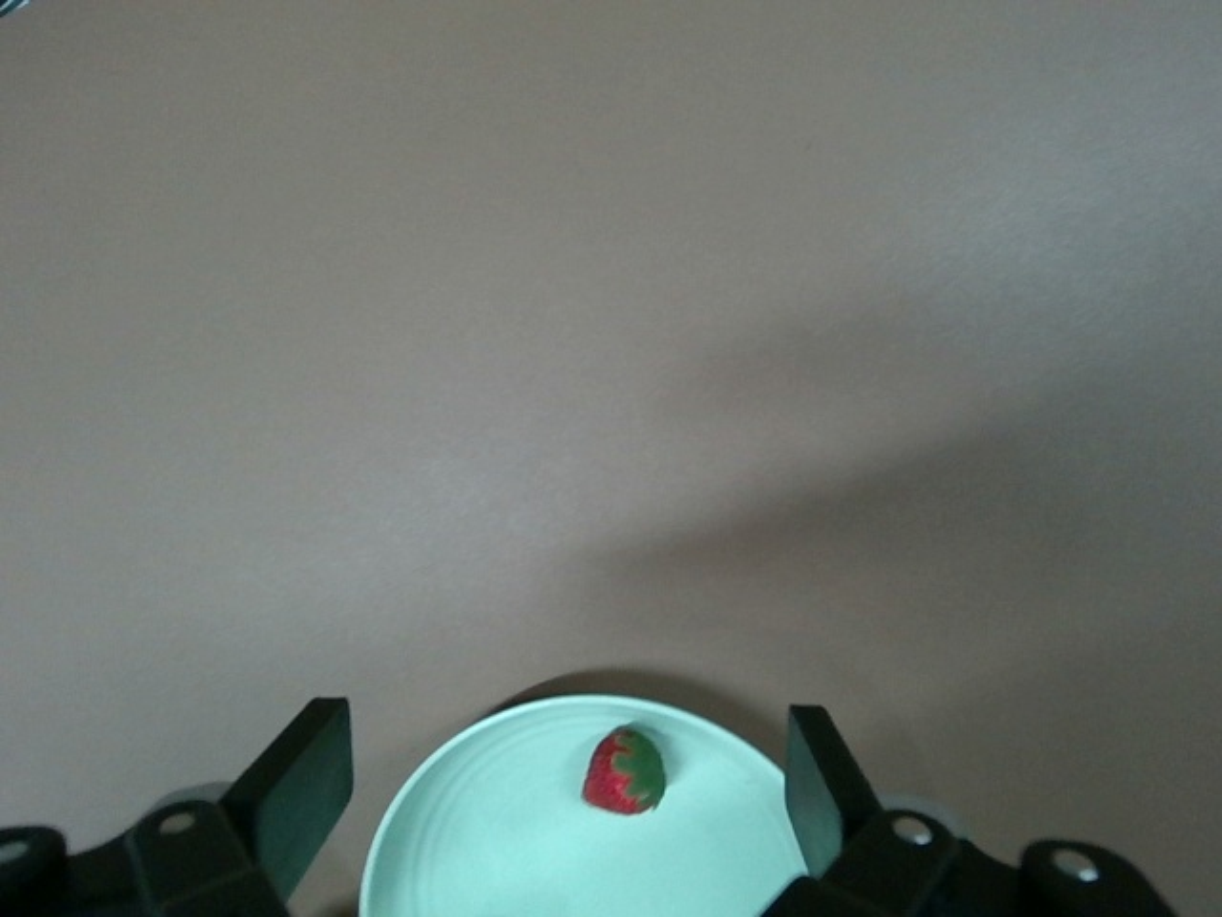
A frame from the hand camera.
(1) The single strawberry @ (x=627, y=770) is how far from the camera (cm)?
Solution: roughly 27.7 cm
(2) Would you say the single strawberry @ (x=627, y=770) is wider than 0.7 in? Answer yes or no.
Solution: yes
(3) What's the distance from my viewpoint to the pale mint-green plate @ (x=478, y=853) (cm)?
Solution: roughly 31.3 cm
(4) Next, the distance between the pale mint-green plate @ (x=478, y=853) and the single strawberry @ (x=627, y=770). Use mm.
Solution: roughly 88 mm
